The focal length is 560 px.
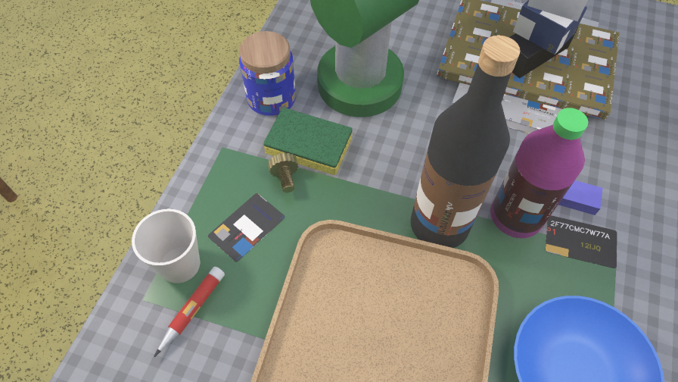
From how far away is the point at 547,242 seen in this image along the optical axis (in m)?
0.698

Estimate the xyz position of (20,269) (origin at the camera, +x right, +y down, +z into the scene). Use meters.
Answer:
(-0.805, 0.198, 1.410)

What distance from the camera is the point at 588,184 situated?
725mm

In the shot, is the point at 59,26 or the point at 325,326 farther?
the point at 59,26

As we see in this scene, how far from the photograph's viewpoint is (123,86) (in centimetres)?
173.0

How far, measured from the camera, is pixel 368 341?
0.628 m

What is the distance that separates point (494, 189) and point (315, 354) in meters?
0.318

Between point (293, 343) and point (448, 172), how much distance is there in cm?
25.8

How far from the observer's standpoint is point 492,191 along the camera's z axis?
2.420 ft

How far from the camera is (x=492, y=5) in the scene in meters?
0.879

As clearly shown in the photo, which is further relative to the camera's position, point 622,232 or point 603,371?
point 622,232

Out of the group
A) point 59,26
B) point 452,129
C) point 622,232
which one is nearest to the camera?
point 452,129

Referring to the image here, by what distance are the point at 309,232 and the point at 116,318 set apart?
24.3 cm

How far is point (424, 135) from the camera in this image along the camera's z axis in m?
0.784

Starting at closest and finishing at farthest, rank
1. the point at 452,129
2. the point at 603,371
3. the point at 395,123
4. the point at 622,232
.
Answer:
1. the point at 452,129
2. the point at 603,371
3. the point at 622,232
4. the point at 395,123

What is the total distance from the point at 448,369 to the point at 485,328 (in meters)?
0.066

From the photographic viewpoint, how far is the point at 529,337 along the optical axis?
0.618m

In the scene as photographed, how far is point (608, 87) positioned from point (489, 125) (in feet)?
1.265

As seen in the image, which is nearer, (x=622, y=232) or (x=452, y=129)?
(x=452, y=129)

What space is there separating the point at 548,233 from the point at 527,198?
0.102m

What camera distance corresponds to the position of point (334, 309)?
2.123ft

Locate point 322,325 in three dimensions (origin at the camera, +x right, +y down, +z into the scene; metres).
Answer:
(-0.019, 0.154, 0.637)

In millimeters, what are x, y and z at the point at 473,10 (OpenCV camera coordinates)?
(210, -283, 873)
